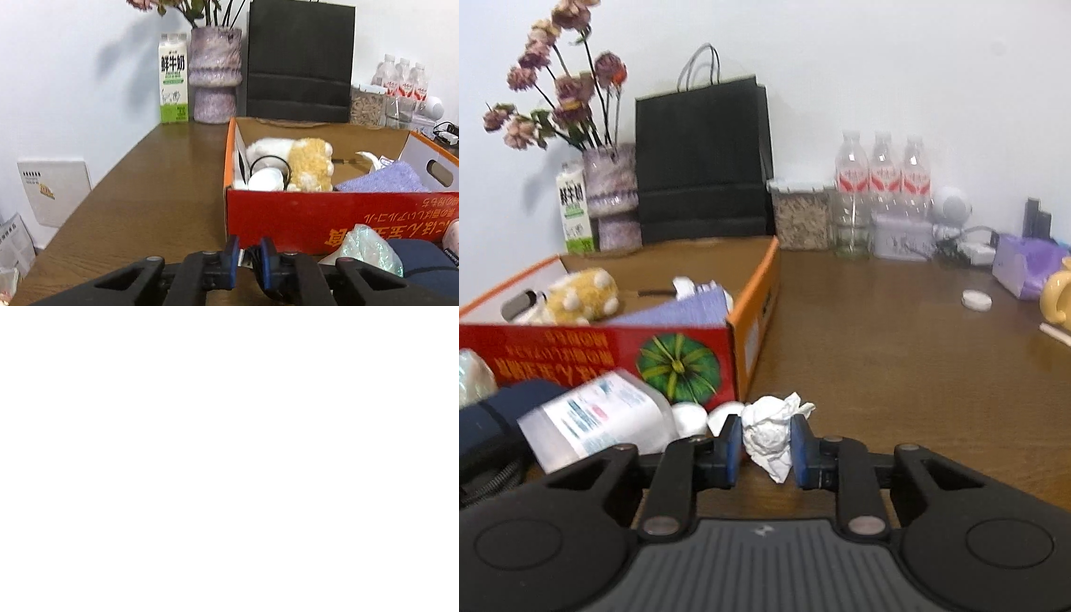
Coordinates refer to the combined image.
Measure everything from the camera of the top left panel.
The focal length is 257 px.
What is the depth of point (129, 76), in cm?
66.4
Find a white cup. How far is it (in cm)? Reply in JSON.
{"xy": [266, 180], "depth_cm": 27.9}
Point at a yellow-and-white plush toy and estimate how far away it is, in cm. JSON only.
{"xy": [307, 163], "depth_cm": 29.6}
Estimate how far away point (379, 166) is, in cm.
36.5
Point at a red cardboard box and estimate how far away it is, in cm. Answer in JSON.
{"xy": [286, 219], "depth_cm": 20.1}
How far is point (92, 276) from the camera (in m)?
0.188
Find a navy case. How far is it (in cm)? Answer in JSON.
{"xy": [423, 267], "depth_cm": 15.4}
